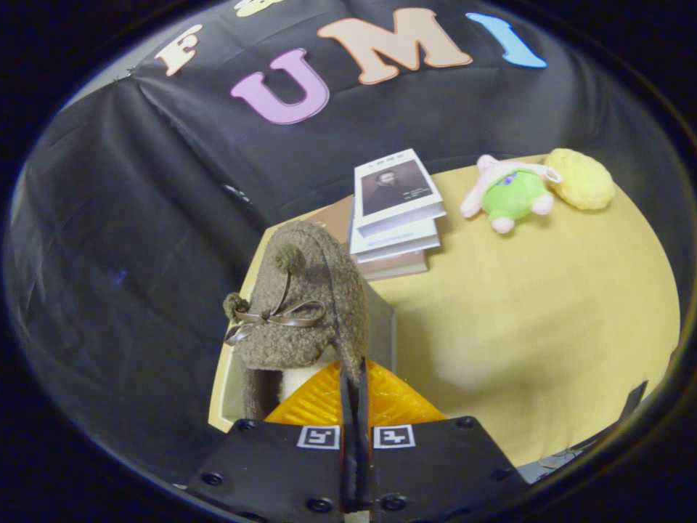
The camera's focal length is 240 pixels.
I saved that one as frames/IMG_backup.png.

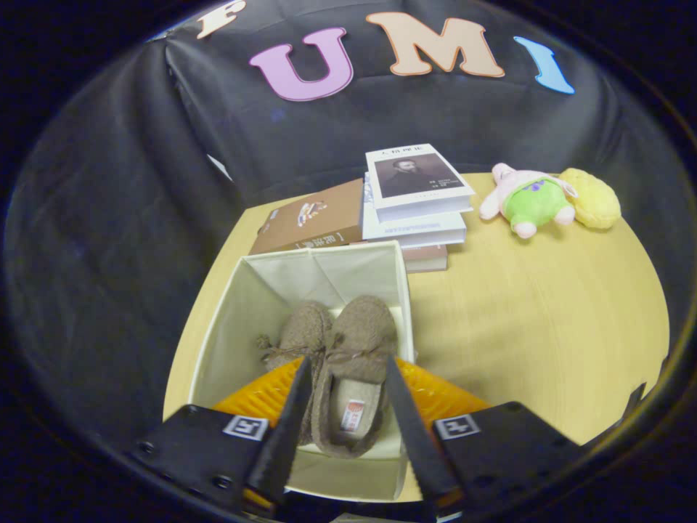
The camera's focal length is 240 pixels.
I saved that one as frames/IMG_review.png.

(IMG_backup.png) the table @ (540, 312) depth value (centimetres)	28.6
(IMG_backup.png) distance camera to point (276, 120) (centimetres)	68.3
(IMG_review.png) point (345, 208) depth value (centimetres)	45.0
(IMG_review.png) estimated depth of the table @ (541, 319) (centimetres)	27.1
